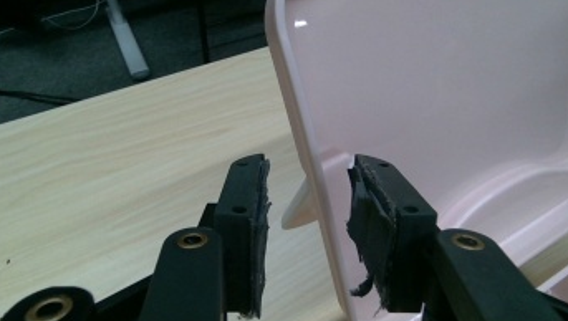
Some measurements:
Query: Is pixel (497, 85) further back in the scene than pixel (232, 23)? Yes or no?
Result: No
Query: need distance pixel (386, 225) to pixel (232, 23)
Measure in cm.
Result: 166.0 cm
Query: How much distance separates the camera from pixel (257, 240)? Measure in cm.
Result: 7.8 cm
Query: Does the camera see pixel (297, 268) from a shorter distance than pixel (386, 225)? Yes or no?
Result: No
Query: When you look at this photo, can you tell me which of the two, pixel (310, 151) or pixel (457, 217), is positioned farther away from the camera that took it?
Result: Pixel (457, 217)
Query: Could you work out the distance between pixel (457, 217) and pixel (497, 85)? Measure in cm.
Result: 7.1 cm
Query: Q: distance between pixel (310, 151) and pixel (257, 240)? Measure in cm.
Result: 3.7 cm
